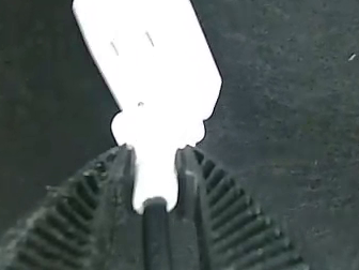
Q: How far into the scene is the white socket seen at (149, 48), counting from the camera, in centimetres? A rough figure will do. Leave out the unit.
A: 13
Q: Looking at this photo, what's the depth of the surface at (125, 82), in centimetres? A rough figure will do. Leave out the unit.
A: 13
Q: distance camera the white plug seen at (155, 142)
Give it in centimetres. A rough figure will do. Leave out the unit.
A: 13
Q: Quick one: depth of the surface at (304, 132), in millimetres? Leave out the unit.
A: 164
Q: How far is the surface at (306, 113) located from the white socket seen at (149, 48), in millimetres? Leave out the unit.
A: 60
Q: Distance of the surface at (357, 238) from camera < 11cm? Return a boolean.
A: False
